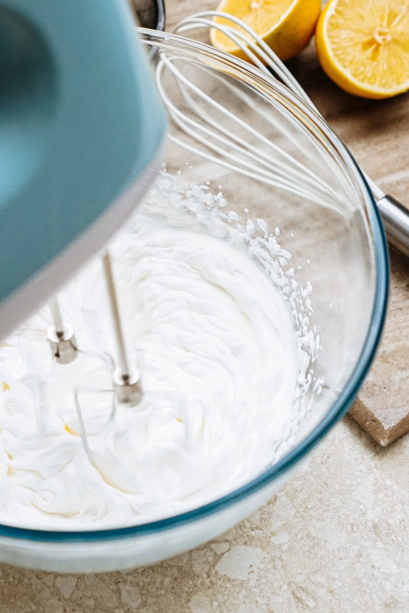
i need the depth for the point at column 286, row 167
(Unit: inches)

21.8 in

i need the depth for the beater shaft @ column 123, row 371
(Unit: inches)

19.6 in

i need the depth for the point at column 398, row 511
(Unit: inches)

20.4 in

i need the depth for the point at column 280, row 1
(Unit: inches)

26.1 in

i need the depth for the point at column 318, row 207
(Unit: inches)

21.1 in

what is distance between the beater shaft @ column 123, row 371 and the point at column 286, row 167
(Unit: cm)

16.1 cm

